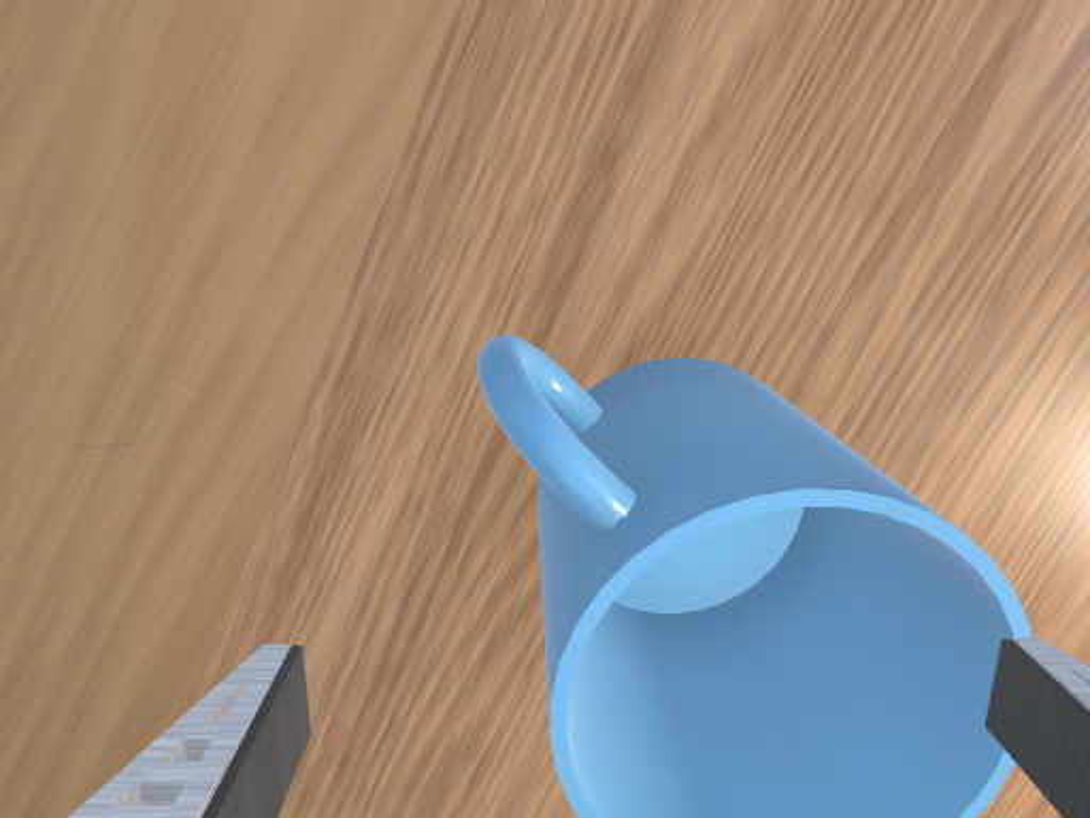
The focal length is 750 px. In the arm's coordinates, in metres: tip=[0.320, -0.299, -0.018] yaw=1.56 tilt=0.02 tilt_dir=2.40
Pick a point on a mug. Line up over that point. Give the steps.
Mug: pixel (750, 610)
Where the gripper would land: (604, 510)
Gap right in the image ≈ 0.055 m
Gap up in the image ≈ -0.066 m
Image right, in the arm's axes = (cos(yaw), sin(yaw)) = (cos(1.56), sin(1.56)) = (0.011, 1.000)
Image up, in the arm's axes = (-sin(yaw), cos(yaw)) = (-1.000, 0.011)
Move = gap right × image right + gap up × image up = 0.055 × (0.011, 1.000) + (-0.066) × (-1.000, 0.011) = (0.067, 0.054) m
Goal = tip + move = (0.320, -0.299) + (0.067, 0.054) = (0.387, -0.245) m
Distance to move = √(0.067² + 0.054²) = 0.086 m
Lined up before the move (within 0.02 m)? 0.086 ≥ 0.02, so no
